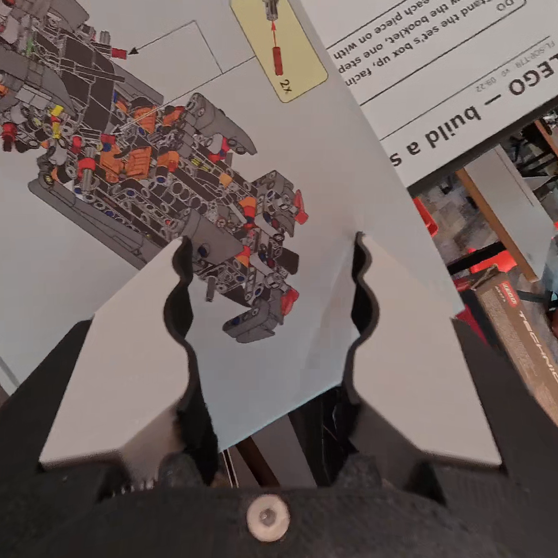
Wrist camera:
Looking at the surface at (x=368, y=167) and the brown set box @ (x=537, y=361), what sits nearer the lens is the surface at (x=368, y=167).
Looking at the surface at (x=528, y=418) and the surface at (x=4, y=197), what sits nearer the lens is the surface at (x=528, y=418).
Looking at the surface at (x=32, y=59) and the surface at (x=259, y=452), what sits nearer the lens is the surface at (x=32, y=59).
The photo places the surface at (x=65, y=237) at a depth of six inches.
